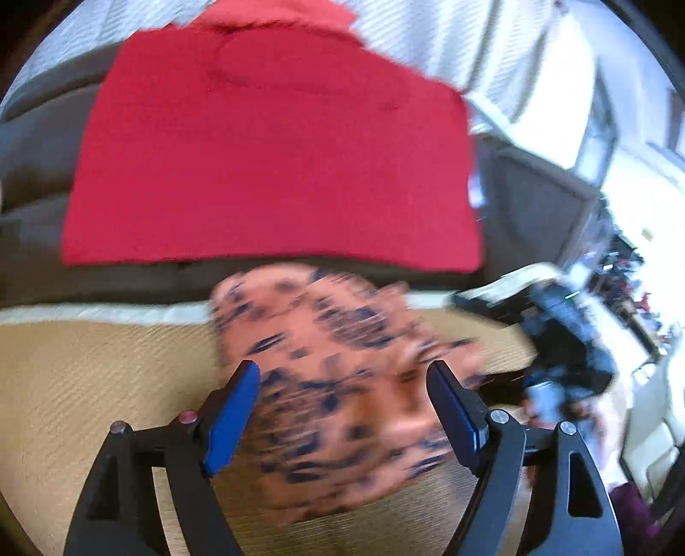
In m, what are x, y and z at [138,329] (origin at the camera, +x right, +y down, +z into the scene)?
(-0.280, 0.050, 0.280)

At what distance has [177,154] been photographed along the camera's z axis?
32.6 cm

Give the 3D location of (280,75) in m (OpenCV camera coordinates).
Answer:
(-0.121, -0.430, 0.375)

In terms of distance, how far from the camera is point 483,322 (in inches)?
18.91

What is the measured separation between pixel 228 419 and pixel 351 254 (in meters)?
0.42

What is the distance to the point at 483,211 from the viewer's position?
2.486 feet

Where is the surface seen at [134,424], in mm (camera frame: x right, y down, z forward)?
(-217, 137, 184)

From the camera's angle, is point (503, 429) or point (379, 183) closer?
point (503, 429)

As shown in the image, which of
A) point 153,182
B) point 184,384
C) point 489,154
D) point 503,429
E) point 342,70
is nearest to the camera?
point 503,429

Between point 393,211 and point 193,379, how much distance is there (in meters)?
0.46

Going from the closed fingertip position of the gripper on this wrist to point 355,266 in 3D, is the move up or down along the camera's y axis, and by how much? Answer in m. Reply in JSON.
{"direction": "up", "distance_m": 0.086}

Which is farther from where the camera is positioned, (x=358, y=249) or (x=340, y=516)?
(x=358, y=249)

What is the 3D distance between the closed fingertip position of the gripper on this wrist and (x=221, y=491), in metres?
0.18

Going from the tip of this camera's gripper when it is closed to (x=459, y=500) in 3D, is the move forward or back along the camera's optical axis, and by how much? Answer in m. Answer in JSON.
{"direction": "forward", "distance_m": 0.068}

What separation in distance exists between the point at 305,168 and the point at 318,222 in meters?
0.10

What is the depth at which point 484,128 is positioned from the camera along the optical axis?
2.675 feet

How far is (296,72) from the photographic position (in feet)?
1.27

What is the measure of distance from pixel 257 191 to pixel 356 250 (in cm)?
21.0

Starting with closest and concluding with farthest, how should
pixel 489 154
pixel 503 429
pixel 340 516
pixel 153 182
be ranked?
1. pixel 503 429
2. pixel 340 516
3. pixel 153 182
4. pixel 489 154

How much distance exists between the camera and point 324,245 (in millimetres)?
462

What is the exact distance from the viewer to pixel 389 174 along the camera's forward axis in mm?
501

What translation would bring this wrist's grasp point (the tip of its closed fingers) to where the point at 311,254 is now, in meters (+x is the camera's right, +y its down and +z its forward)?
(-0.053, -0.104, 0.326)

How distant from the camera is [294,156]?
41.7 cm

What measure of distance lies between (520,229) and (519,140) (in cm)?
39.4

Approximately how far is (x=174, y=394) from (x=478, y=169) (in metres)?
1.00

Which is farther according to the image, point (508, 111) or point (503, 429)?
point (508, 111)

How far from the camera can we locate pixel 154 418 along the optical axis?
20.0 centimetres
